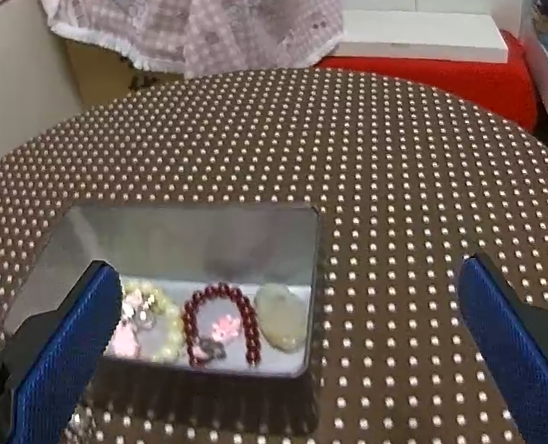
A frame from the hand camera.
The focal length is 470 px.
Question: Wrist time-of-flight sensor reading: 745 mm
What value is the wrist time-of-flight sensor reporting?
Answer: It reads 745 mm.

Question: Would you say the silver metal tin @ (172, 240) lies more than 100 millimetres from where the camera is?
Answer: Yes.

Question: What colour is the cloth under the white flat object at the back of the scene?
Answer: The cloth under the white flat object is red.

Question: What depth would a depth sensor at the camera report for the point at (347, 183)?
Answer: 346 millimetres.

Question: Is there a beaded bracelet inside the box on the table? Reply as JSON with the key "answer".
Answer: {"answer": "yes"}

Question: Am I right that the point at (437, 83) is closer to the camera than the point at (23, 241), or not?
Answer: No.

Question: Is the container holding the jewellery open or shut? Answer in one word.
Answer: Open

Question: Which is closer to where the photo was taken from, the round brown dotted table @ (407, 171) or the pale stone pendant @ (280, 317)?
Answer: The pale stone pendant.

